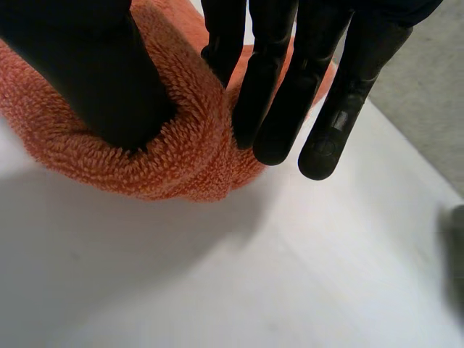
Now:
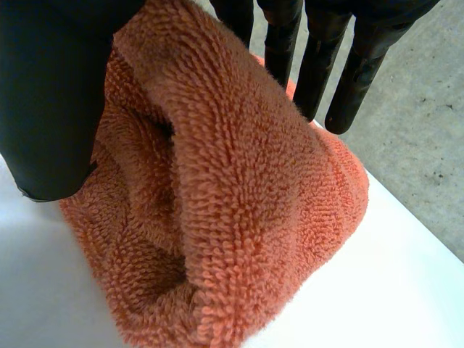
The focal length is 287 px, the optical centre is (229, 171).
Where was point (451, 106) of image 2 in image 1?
out of view
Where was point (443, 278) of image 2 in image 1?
[368, 128]
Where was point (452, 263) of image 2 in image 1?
[385, 126]
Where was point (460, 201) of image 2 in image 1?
[401, 78]
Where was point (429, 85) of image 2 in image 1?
out of view
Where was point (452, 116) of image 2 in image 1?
out of view
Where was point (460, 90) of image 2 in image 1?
out of view
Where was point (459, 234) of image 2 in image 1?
[397, 106]
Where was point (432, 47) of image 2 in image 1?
out of view
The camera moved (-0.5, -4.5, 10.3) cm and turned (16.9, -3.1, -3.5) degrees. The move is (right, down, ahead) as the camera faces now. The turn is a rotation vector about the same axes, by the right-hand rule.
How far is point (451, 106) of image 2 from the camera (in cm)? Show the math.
Match in image 1: out of view, so can't triangulate
Estimated depth ≈ 47.2 cm
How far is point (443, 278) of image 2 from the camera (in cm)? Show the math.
Match in image 1: (368, 128)
Lens distortion: small
Corrected for the turn = (368, 128) rotated by (-16.9, 3.1, 3.5) degrees = (388, 223)
Disparity in x = 388 − 443 = -55 px
Pixels from centre = 388 − 229 = 159 px
Depth = (focal length × move right − pixels from centre × move ahead) / disparity = (287 × (-0.5) − 159 × 10.3) / (-55) = (-143.5 − 1637.7) / (-55) = -1781.2 / (-55) = 32.4 cm
